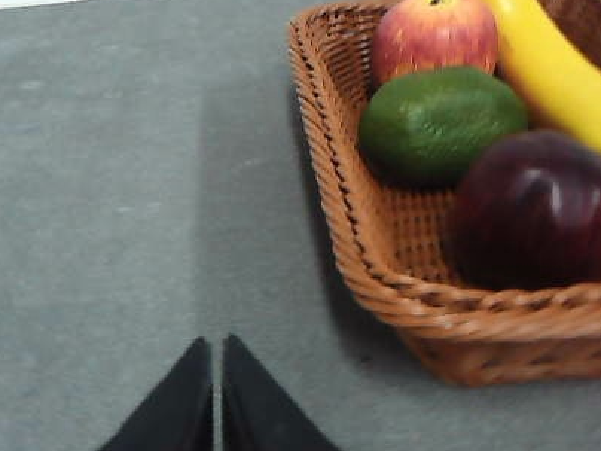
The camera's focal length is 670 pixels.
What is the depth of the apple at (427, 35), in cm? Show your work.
Real size ≈ 6.4 cm
Edge pixels: (374, 40), (495, 29)
Size in pixels = sqrt((495 - 374)^2 + (40 - 29)^2) = 121 px
Depth = focal length * real size / size in pixels = 670 * 6.4 / 121 = 35.4 cm
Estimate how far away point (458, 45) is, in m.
0.356
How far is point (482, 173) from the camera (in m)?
0.265
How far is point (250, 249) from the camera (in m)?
0.333
